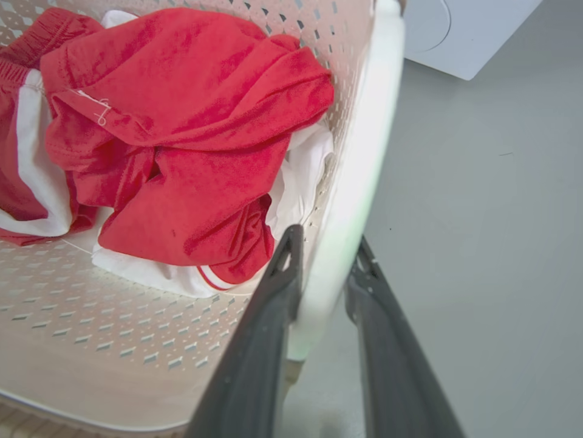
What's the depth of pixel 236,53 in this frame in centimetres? 20.7 cm
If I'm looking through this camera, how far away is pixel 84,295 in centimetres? 23.1 cm
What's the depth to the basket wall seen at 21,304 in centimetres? 20.8 cm
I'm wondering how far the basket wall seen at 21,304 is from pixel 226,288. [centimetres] 13.4 cm
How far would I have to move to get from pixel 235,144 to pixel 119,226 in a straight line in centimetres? 10.6 cm
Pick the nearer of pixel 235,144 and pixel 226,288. pixel 235,144
